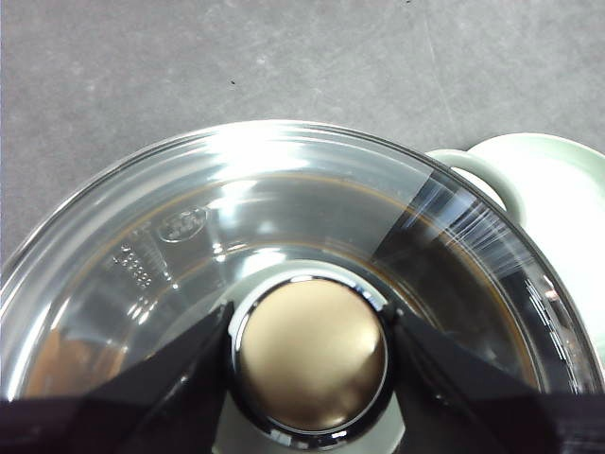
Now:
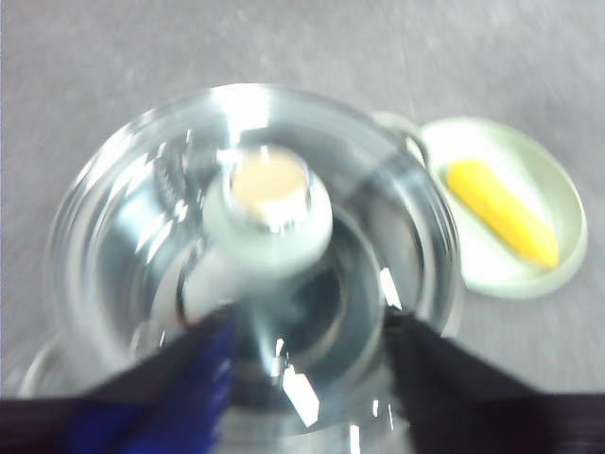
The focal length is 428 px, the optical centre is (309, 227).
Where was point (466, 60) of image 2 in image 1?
[509, 49]
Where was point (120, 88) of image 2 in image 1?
[79, 107]
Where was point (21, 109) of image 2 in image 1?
out of view
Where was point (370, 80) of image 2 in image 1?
[395, 81]
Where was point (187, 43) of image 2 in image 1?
[163, 42]
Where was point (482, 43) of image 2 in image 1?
[525, 27]
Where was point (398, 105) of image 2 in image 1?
[433, 112]
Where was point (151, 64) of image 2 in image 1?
[119, 73]
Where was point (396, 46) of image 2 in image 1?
[423, 36]
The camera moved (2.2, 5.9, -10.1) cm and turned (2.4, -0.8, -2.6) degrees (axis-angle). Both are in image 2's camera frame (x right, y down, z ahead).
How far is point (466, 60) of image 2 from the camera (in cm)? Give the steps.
Same point in image 1: (509, 49)
Lens distortion: small
Corrected for the turn = (509, 49) rotated by (-2.4, 0.8, 2.6) degrees = (520, 78)
Parallax in x = 520 - 466 = 54 px
Pixels from centre = 520 - 309 = 211 px
Depth = (focal length * move right - pixels from centre * move ahead) / parallax = (428 * 2.2 - 211 * (-10.1)) / 54 = (941.6 - (-2131.1)) / 54 = 3072.7 / 54 = 56.9 cm
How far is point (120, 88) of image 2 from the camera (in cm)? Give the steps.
Same point in image 1: (79, 107)
Lens distortion: small
Corrected for the turn = (79, 107) rotated by (-2.4, 0.8, 2.6) degrees = (94, 117)
Parallax in y = 117 - 88 = 29 px
Pixels from centre = 117 - 227 = -110 px
Depth = (focal length * move down - pixels from centre * move ahead) / parallax = (428 * 5.9 - (-110) * (-10.1)) / 29 = (2525.2 - 1111) / 29 = 1414.2 / 29 = 48.8 cm
